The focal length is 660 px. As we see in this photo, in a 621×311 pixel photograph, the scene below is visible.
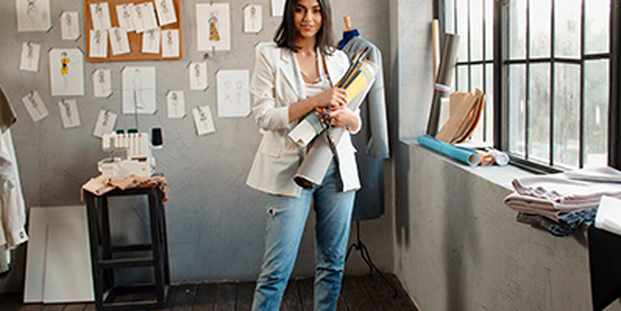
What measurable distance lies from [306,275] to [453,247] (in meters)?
1.60

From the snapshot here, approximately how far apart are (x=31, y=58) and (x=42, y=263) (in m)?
1.26

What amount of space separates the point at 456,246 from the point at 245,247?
1.78 metres

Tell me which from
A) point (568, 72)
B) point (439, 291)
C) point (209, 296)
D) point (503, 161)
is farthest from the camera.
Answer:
point (209, 296)

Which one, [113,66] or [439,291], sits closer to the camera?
[439,291]

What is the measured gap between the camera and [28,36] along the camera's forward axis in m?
4.11

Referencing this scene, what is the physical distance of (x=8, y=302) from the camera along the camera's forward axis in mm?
4086

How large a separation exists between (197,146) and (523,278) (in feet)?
8.29

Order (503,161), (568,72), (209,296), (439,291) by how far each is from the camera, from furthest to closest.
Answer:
(209,296) → (439,291) → (503,161) → (568,72)

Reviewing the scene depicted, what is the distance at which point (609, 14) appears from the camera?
77.5 inches

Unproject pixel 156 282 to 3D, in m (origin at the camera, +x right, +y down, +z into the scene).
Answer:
(-0.88, 0.73, 3.83)

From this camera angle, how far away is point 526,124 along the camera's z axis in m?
2.69

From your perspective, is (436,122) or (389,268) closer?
(436,122)

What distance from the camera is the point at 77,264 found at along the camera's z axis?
4.06 meters

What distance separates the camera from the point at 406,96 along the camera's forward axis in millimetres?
3867

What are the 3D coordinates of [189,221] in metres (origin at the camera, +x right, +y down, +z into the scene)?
(-0.78, 0.42, 4.28)

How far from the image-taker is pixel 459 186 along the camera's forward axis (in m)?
2.79

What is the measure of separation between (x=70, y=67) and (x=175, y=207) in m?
1.08

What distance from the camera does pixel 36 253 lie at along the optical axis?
411 cm

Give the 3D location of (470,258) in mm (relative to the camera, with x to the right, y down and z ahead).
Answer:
(656, 422, 2711)

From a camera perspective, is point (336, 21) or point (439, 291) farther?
point (336, 21)

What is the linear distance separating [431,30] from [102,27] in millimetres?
2009

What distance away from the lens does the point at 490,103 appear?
3.09 m
